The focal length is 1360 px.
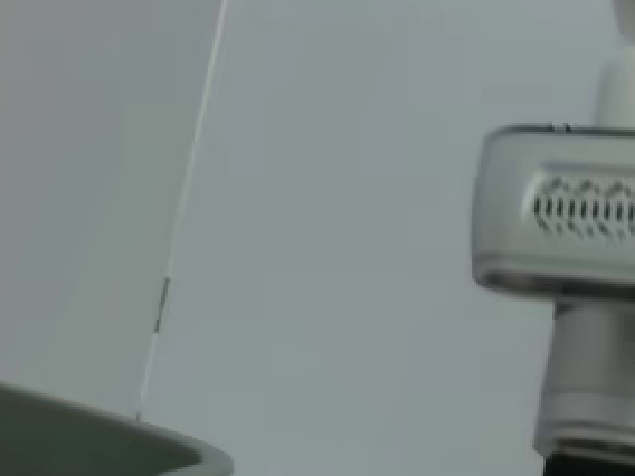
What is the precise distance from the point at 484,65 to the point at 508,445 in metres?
0.272

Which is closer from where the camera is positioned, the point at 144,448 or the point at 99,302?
the point at 144,448

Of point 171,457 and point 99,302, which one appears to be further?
point 99,302

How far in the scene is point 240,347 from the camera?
1.022 meters

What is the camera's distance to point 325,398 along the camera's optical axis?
1.000 metres

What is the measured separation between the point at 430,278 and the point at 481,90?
0.139m

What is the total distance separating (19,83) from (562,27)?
1.309ft

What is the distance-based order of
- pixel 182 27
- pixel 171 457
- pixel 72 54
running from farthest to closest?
pixel 182 27
pixel 72 54
pixel 171 457

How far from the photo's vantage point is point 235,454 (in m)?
1.017

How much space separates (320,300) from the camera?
1.009 metres

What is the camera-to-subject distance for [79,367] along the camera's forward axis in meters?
0.917

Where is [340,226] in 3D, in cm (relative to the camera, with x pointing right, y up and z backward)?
(1.7, 0.8, -100.9)

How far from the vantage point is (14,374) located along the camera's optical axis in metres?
0.832

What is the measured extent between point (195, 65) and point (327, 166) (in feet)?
0.405

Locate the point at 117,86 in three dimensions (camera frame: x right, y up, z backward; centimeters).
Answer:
(-13.2, 10.1, -90.0)

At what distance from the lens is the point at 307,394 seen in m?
1.004

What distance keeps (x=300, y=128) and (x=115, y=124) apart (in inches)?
6.70

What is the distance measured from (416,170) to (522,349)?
150 millimetres

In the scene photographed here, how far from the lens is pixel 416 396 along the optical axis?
3.222 ft

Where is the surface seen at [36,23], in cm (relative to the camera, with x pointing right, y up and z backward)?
(-16.2, 12.4, -78.7)

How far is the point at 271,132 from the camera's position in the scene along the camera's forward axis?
1030 mm

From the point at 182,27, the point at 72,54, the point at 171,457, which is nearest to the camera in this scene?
the point at 171,457

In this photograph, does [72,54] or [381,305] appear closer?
[72,54]
